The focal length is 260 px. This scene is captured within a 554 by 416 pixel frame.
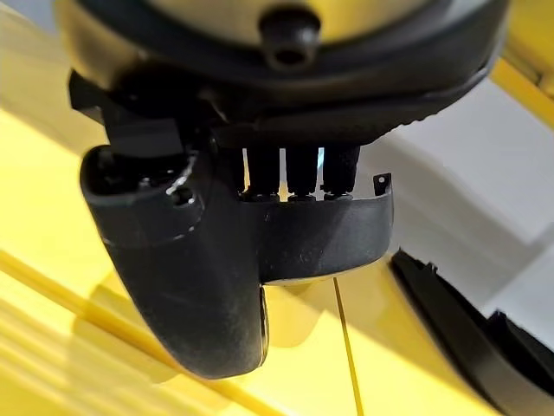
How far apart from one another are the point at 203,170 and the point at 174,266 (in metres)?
0.024

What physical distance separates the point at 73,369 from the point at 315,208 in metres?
0.113

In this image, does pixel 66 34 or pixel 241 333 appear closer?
pixel 66 34

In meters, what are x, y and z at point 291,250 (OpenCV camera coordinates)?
(0.005, 0.011, 0.084)

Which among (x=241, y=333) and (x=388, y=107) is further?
(x=241, y=333)

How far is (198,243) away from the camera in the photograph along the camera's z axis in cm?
6.2

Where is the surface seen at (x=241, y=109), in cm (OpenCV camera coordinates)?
(-0.8, -2.5, 6.0)

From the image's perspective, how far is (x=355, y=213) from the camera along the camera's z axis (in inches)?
3.54

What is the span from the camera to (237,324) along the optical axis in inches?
2.89

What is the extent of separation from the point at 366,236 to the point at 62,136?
0.218 metres

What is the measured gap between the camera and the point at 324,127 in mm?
64

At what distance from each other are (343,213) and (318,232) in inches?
0.44

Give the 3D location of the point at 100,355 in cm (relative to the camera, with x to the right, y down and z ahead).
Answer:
(-7.3, 5.7, 10.8)

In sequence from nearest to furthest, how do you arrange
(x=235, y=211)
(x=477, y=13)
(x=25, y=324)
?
(x=477, y=13)
(x=235, y=211)
(x=25, y=324)

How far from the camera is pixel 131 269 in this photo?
60 millimetres

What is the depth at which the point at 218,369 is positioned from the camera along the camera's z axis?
0.077m

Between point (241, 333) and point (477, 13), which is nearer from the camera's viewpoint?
point (477, 13)

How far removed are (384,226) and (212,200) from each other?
0.216 ft

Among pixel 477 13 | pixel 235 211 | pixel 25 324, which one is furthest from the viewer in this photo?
pixel 25 324

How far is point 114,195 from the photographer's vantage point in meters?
0.054

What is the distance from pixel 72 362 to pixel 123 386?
2.2cm

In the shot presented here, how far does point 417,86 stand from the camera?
49 millimetres

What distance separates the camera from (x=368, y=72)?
0.158 ft
